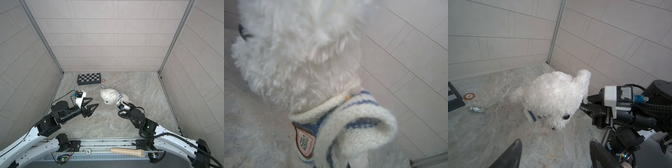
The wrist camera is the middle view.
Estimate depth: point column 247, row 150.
Roughly 202 mm from the viewpoint.
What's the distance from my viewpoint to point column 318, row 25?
Point column 318, row 25 sits about 54 mm away.
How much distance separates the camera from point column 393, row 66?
The camera is 540 mm from point column 393, row 66.
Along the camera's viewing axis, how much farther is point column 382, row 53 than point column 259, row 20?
494 mm behind.
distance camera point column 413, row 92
Looks like 521 mm.
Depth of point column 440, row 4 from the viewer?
Roughly 434 mm from the viewpoint.
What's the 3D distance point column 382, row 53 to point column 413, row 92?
245 mm or so.
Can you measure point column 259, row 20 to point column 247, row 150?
That's roughly 288 mm.
